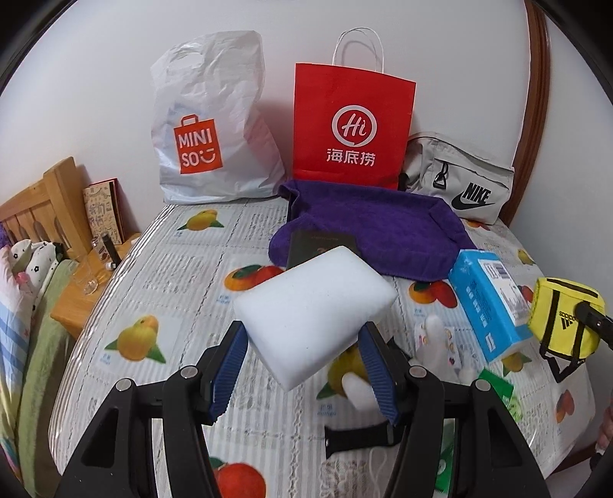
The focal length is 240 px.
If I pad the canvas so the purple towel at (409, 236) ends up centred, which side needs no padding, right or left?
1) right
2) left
2)
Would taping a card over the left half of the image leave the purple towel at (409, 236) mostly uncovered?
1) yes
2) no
1)
